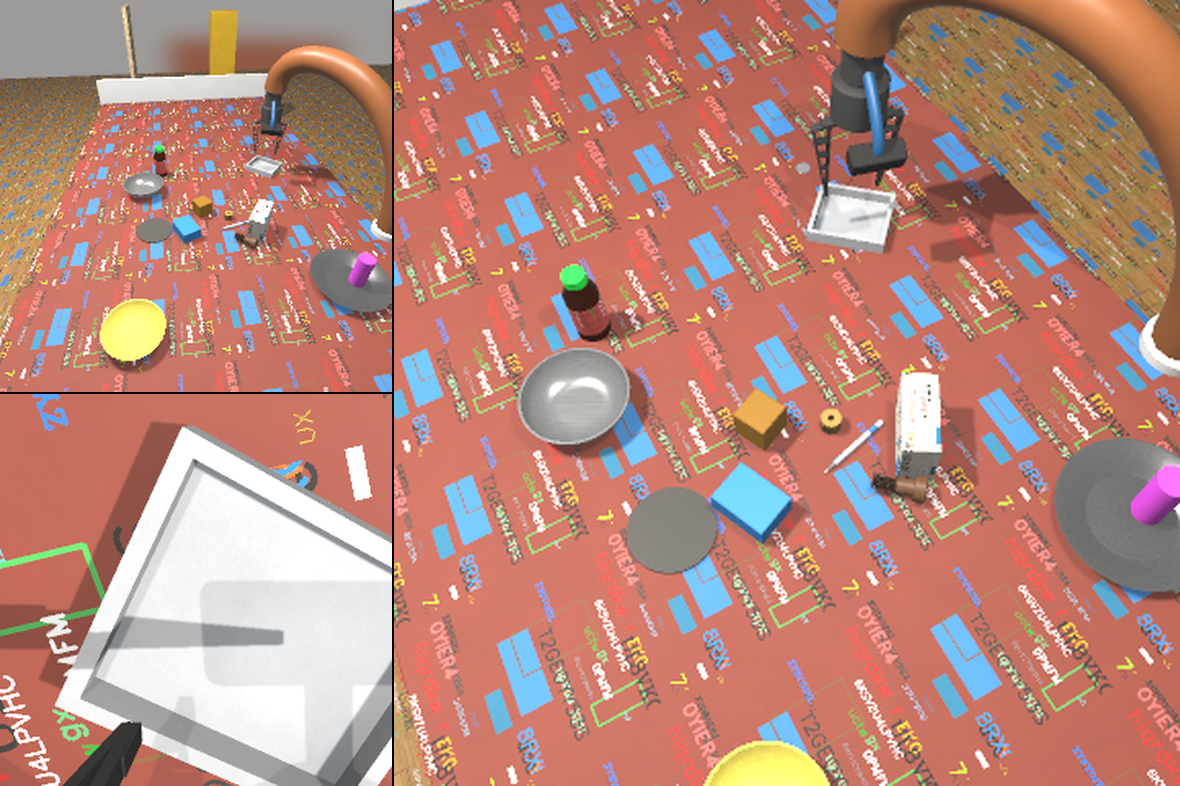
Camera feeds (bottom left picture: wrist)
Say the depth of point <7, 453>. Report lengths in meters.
0.186 m

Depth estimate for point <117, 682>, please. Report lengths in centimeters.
20.2 cm

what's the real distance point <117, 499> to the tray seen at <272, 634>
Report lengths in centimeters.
6.7 cm

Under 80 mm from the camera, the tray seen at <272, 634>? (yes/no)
no

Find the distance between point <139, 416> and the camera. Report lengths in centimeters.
17.7 cm

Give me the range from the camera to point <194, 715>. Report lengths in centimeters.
20.2 cm

